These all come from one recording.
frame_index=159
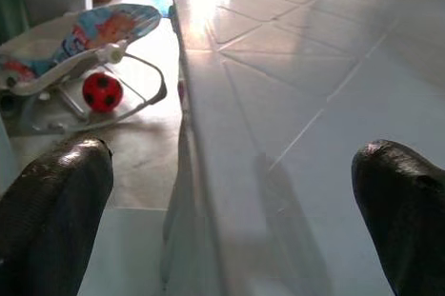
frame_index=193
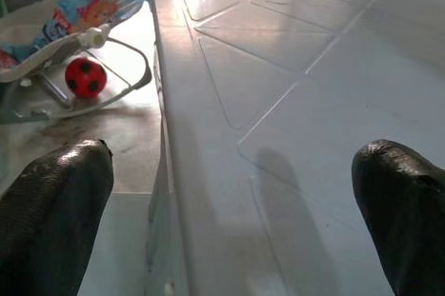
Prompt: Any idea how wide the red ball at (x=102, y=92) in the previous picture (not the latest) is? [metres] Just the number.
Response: 0.14

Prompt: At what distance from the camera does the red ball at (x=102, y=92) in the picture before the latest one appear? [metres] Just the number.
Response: 1.35

